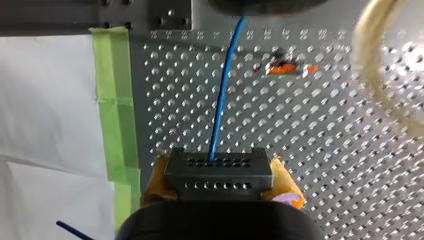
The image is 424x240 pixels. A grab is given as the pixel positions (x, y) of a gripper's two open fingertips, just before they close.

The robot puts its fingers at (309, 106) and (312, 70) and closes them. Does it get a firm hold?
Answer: No

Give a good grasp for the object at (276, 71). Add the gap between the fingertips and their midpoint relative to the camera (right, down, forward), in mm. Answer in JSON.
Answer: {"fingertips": [[288, 86], [289, 45]], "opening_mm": 30, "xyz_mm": [57, -47, 228]}

